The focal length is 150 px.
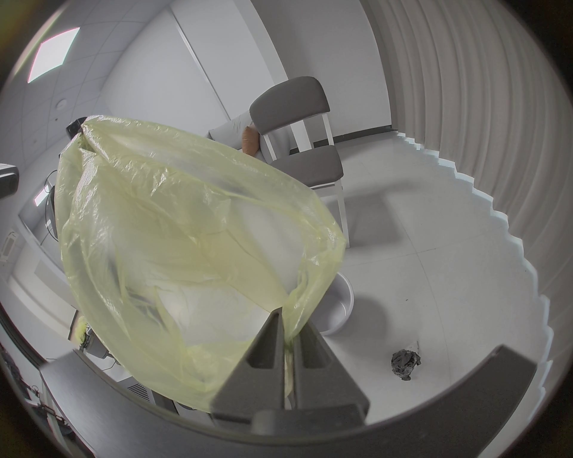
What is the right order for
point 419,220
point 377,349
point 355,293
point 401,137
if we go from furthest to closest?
point 401,137, point 419,220, point 355,293, point 377,349

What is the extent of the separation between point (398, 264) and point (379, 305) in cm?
21.6

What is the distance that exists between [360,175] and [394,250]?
747 mm

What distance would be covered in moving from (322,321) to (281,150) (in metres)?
1.405

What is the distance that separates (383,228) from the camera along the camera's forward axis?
77.2 centimetres

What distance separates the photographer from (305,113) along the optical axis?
0.635m

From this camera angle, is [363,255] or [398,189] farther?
[398,189]

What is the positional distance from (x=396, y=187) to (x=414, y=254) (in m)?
0.556

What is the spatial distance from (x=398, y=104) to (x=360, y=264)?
184.7 centimetres

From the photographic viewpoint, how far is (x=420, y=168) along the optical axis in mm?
957

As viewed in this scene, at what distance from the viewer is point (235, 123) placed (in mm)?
1519

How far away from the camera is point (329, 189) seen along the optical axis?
55.9 centimetres

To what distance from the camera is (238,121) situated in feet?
4.947

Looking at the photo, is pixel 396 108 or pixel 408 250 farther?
pixel 396 108

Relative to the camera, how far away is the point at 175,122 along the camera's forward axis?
170.5 cm

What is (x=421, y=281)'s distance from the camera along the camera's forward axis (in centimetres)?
52.0

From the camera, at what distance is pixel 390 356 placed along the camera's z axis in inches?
15.50

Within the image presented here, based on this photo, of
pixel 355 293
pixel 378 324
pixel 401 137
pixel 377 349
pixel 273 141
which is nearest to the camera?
pixel 377 349

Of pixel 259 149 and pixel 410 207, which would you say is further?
pixel 259 149

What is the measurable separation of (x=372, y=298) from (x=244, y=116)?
6.536ft

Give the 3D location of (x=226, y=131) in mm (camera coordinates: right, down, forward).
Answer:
(-705, -1157, 1584)

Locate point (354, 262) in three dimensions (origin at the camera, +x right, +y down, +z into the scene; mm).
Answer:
(339, 165, 719)

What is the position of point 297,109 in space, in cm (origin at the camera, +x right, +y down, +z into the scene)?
(5.2, -57.6, 62.9)
